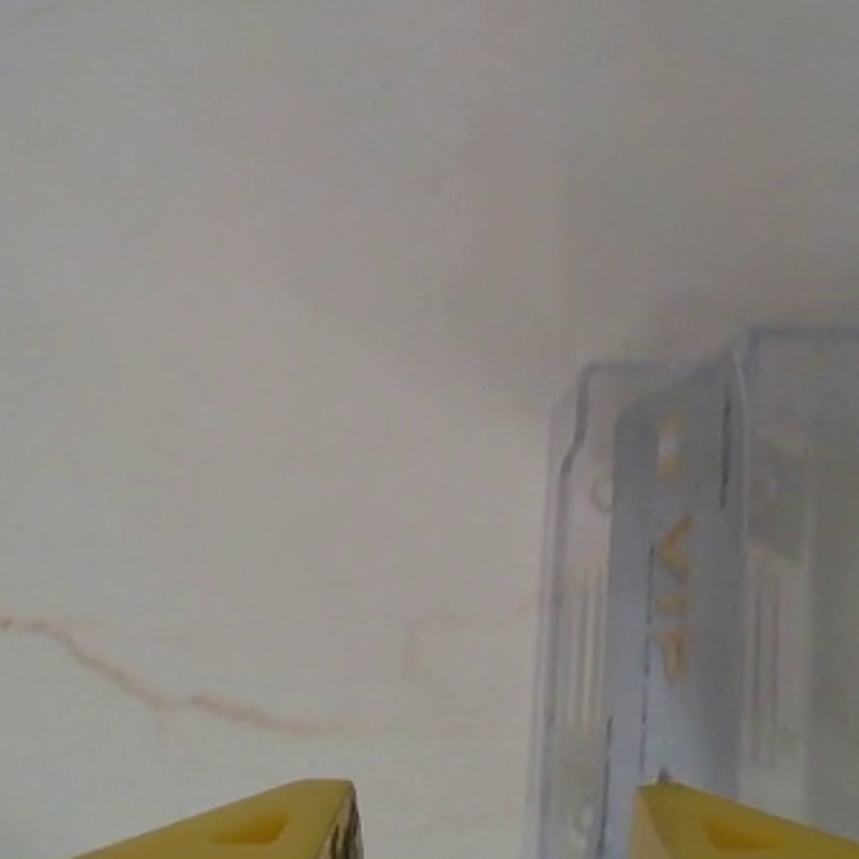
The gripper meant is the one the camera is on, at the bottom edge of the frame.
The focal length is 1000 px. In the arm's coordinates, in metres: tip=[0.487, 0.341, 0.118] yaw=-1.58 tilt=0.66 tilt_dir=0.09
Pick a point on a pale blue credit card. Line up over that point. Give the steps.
Pale blue credit card: at (690, 602)
Where the gripper would land: (531, 747)
Offset right in the picture ≈ 0.031 m
Offset up in the picture ≈ 0.027 m
Picture right, in the arm's axes = (cos(yaw), sin(yaw)) = (cos(-1.58), sin(-1.58)) = (-0.009, -1.000)
Picture up, in the arm's axes = (-sin(yaw), cos(yaw)) = (1.000, -0.009)
Move = offset right × picture right + offset up × picture up = 0.031 × (-0.009, -1.000) + 0.027 × (1.000, -0.009) = (0.027, -0.031) m
New position = tip + move = (0.487, 0.341) + (0.027, -0.031) = (0.514, 0.310) m
Distance to move = √(0.027² + (-0.031)²) = 0.041 m
Lined up to begin with (within 0.02 m)? 0.041 ≥ 0.02, so no
